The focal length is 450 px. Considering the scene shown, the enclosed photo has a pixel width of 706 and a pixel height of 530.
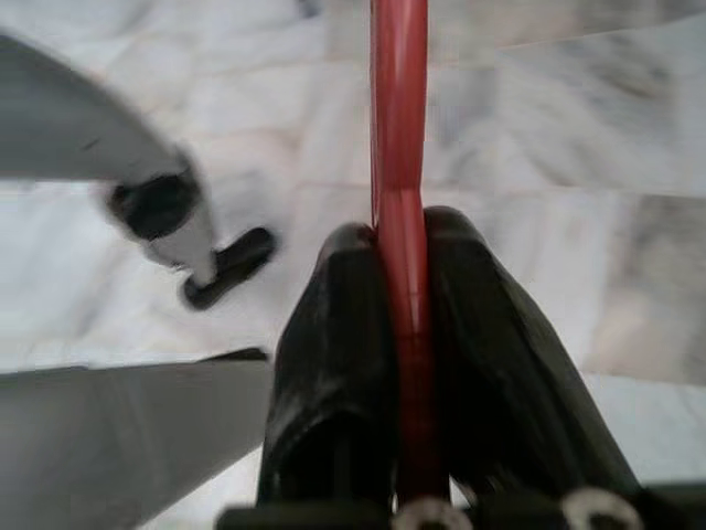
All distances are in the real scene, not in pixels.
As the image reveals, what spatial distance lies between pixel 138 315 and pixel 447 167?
63.5 centimetres

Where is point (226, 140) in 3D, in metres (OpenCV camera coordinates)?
(-0.268, -0.250, 0.922)

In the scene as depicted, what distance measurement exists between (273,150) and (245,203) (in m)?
0.122

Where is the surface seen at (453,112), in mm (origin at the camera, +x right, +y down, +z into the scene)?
(188, -283, 844)

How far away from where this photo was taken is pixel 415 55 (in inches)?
2.87

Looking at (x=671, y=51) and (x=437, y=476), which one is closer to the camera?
(x=437, y=476)

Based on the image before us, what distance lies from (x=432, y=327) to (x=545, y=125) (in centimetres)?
85.9

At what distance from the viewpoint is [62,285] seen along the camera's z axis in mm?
876

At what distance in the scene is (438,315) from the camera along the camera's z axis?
6.6 centimetres

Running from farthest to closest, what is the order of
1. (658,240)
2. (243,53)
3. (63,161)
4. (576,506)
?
(243,53) → (658,240) → (63,161) → (576,506)

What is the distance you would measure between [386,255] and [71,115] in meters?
0.349

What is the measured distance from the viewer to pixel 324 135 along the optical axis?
2.873 ft

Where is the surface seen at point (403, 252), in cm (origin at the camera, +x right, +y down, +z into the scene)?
(0.8, -0.1, 7.3)

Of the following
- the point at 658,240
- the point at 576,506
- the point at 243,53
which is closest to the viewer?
the point at 576,506

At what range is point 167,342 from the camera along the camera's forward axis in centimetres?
80.7

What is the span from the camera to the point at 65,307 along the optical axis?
0.858 m

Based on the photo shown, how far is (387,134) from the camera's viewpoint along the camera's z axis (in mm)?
73

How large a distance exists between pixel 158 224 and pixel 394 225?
453 mm

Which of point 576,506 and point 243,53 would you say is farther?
point 243,53

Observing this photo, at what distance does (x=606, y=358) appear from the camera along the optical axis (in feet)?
2.211

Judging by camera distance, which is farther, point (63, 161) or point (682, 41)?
point (682, 41)

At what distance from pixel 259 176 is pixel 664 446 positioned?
2.613 ft

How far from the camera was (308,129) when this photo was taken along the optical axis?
88.8cm
